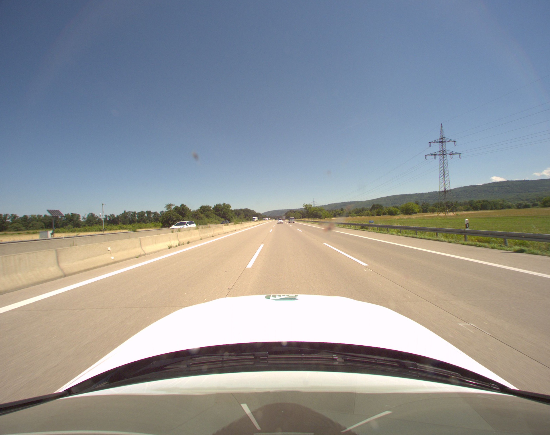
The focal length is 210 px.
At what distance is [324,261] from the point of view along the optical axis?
23.6ft

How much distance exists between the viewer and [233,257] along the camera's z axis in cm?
830

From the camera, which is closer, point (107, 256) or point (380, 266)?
point (380, 266)

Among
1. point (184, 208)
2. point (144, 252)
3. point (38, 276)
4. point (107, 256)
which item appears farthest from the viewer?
point (184, 208)

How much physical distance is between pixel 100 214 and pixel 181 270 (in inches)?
1392

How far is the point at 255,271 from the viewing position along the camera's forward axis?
5.95 m

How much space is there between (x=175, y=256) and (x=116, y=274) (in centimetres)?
276

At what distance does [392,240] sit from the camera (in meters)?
12.8

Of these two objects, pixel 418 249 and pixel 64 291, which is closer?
pixel 64 291

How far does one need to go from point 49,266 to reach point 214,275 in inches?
179

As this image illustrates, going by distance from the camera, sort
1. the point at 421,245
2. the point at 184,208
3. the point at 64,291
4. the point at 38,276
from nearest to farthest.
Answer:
the point at 64,291 → the point at 38,276 → the point at 421,245 → the point at 184,208

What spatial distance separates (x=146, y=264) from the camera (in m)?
7.40

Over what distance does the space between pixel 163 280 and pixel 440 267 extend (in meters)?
7.79

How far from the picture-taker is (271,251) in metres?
9.57

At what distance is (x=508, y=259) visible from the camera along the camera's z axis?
6909mm

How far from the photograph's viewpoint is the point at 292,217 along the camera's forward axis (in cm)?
7129

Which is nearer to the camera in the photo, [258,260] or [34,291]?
[34,291]

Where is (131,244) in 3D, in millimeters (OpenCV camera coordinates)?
(-6354, 1208, 8866)

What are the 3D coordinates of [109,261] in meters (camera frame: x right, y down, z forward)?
(-6.16, 1.61, 7.47)

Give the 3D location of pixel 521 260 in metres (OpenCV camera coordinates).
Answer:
(7.89, 1.43, 6.70)

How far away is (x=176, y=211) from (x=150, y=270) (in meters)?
72.1

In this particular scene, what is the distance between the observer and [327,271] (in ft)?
19.0

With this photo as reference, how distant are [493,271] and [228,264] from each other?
303 inches
